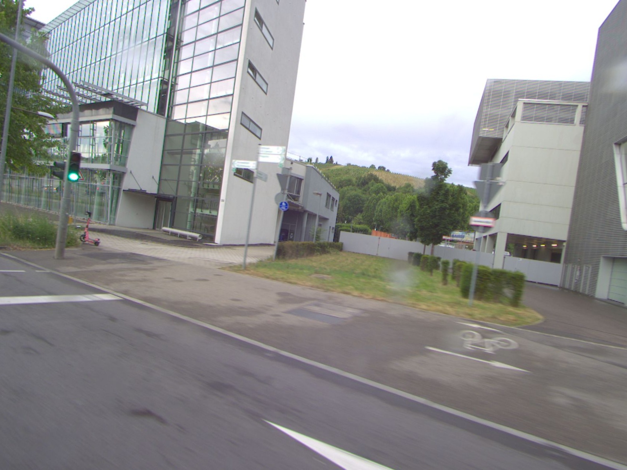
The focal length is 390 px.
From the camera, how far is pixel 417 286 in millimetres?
14652

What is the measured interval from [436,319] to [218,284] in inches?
212

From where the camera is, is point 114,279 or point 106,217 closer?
point 114,279

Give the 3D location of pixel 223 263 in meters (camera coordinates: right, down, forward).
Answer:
(-3.36, 1.02, 14.68)

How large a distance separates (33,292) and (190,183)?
28.3 metres

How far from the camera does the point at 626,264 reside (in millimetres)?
25341

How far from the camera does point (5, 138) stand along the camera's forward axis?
1710 centimetres

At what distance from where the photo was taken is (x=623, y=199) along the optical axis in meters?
25.9

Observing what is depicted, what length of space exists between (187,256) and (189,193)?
67.0 ft

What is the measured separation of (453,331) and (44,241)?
1334 centimetres

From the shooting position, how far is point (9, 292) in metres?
6.91

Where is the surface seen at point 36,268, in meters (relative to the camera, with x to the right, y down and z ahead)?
(-6.87, 0.80, 9.92)

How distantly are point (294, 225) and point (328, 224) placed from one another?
12.2 m

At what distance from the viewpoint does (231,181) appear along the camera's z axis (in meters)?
26.5

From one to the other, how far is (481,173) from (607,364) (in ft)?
18.6

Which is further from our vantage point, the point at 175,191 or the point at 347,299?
the point at 175,191

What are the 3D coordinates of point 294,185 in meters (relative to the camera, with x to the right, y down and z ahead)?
(-2.25, -5.84, 48.09)

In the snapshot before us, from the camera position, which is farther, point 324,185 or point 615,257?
point 324,185

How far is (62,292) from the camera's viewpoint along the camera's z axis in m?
7.54

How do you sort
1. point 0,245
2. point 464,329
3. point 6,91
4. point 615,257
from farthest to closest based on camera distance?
point 615,257
point 6,91
point 0,245
point 464,329

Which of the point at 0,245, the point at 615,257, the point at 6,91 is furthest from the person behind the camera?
the point at 615,257

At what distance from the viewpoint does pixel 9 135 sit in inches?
754

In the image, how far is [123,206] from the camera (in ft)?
100
